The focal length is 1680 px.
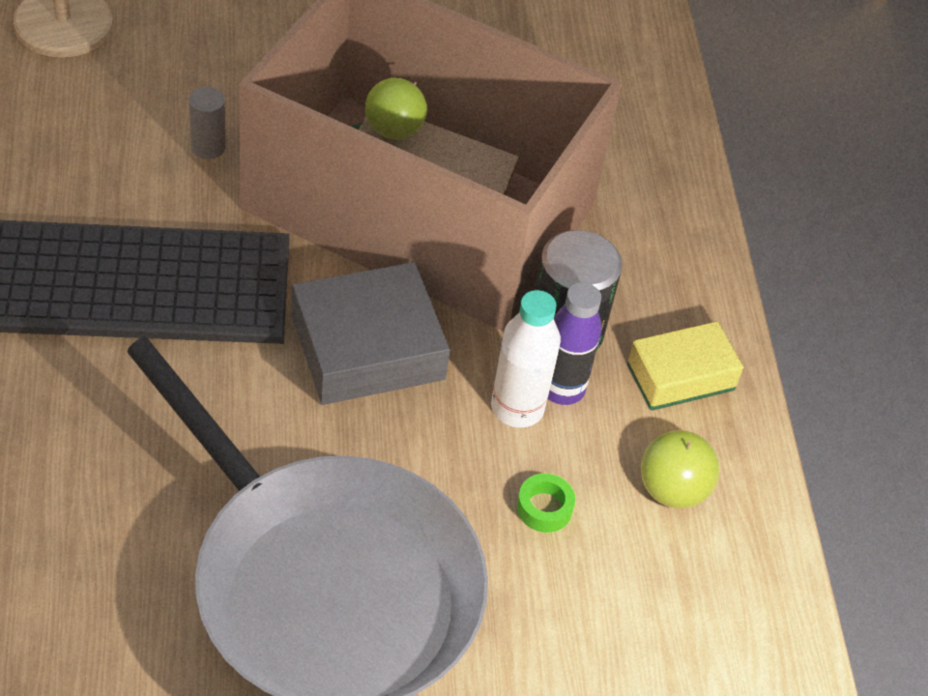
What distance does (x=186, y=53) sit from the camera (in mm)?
1811

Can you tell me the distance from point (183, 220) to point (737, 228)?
0.562 metres

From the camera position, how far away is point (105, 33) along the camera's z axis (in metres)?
1.801

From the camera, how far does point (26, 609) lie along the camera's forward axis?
138.7cm

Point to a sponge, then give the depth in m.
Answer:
[684,365], 1.563 m

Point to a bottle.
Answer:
(527, 362)

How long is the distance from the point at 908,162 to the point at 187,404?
1.794 meters

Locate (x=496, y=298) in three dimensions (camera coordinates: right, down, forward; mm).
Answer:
(30, -47, 1586)

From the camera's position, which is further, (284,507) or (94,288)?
(94,288)

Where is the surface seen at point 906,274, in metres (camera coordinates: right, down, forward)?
(0.718, -0.120, 2.734)

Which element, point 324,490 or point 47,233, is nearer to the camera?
point 324,490

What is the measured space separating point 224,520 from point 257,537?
44mm

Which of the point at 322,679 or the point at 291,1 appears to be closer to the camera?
the point at 322,679

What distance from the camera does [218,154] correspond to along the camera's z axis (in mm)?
1719

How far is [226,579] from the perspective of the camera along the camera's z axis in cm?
140.9

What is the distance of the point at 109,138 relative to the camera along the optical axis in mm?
1723

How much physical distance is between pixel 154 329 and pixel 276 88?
0.260 metres

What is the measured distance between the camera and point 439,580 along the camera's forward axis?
4.711 ft

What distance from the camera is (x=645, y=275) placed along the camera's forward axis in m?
1.677
